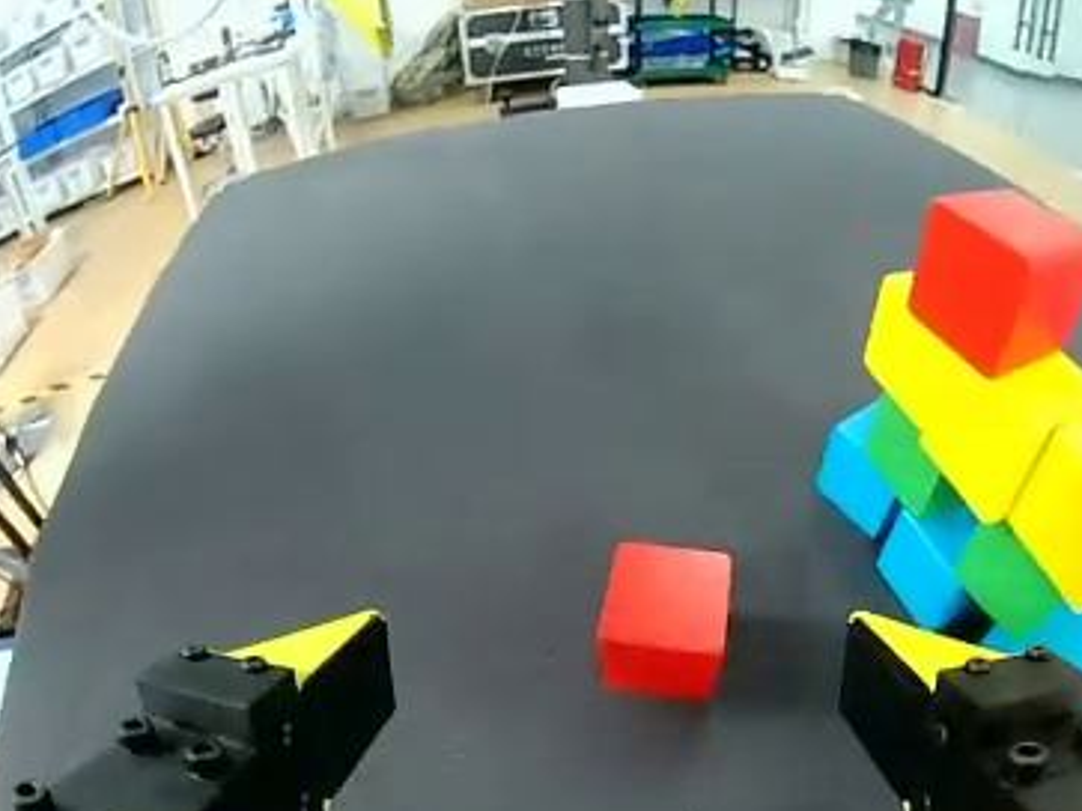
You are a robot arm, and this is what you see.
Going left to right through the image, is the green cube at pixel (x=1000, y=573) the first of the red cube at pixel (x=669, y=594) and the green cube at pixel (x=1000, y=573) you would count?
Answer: No.
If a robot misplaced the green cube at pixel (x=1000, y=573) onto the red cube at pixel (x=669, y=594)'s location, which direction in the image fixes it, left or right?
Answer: Right.
